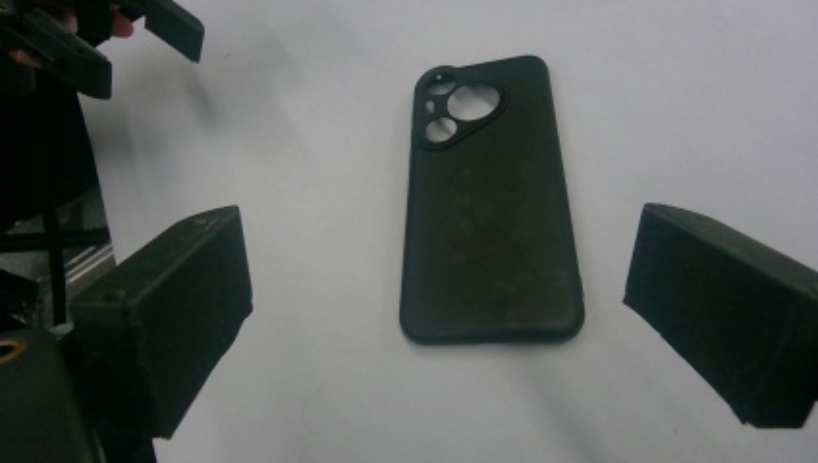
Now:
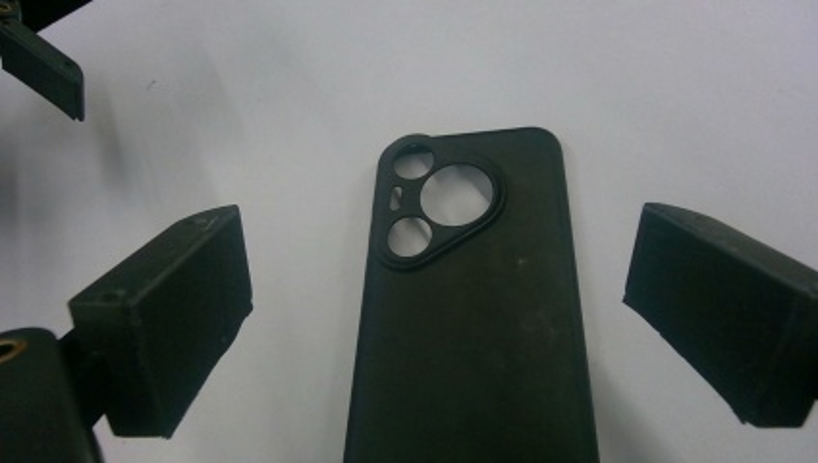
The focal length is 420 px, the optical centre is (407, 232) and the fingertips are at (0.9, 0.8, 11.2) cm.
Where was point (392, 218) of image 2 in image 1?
[427, 120]
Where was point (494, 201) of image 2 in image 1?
[500, 102]
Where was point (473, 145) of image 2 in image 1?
[484, 70]
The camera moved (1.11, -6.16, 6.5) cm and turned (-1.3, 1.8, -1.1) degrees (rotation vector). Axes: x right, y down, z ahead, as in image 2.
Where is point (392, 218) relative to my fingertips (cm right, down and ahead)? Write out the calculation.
Same point in image 1: (427, 120)
Lens distortion: small
Without the rotation = (427, 120) rotated by (1.3, -1.8, 1.1) degrees = (416, 110)
Shift in y = 110 - 218 = -108 px
Pixels from centre = 110 - 232 = -122 px
Depth = (focal length * move down - pixels from centre * move ahead) / shift = (420 * (-6.16) - (-122) * 6.5) / (-108) = (-2587.2 - (-793)) / (-108) = -1794.2 / (-108) = 16.6 cm
Right of the camera = (x - centre x) * depth / focal length = (392 - 407) * 16.6 / 420 = -0.6 cm
Down from the camera = (y - centre y) * depth / focal length = (218 - 232) * 16.6 / 420 = -0.6 cm
From the fingertips = (right, down, depth) - fingertips = (-0.6, -0.6, 16.6) - (0.9, 0.8, 11.2) = (-1.5, -1.4, 5.4) cm
Would the fingertips close on that exact spot? no
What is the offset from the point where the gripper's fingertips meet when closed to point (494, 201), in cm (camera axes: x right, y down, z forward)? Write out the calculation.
Same point in image 1: (500, 102)
Lens distortion: small
Without the rotation = (500, 102) rotated by (1.3, -1.8, 1.1) degrees = (489, 94)
Shift in y = 94 - 201 = -107 px
Pixels from centre = 94 - 232 = -138 px
Depth = (focal length * move down - pixels from centre * move ahead) / shift = (420 * (-6.16) - (-138) * 6.5) / (-107) = (-2587.2 - (-897)) / (-107) = -1690.2 / (-107) = 15.8 cm
Right of the camera = (x - centre x) * depth / focal length = (494 - 407) * 15.8 / 420 = 3.3 cm
Down from the camera = (y - centre y) * depth / focal length = (201 - 232) * 15.8 / 420 = -1.2 cm
From the fingertips = (right, down, depth) - fingertips = (3.3, -1.2, 15.8) - (0.9, 0.8, 11.2) = (2.4, -2.0, 4.6) cm
Would the fingertips close on that exact spot? no
